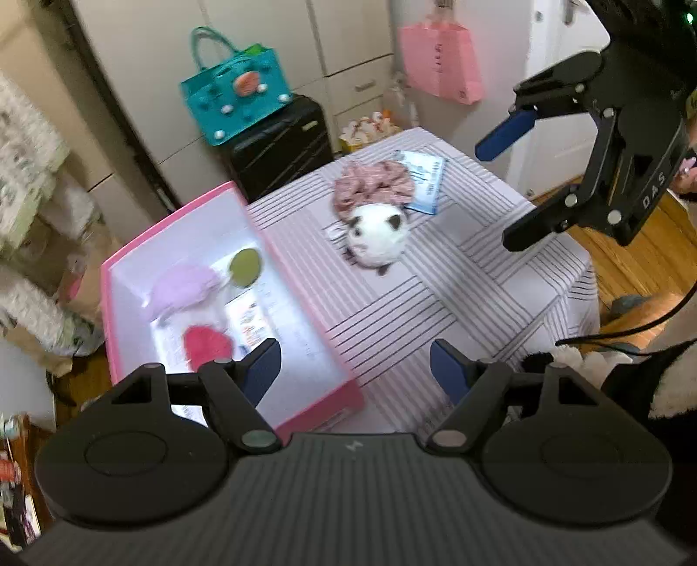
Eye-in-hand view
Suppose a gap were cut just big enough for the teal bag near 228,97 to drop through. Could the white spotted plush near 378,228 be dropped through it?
Yes.
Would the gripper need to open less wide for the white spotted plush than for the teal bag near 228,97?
Yes.
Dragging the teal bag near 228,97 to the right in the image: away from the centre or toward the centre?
Toward the centre.
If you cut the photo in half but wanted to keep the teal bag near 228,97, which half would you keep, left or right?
Left.
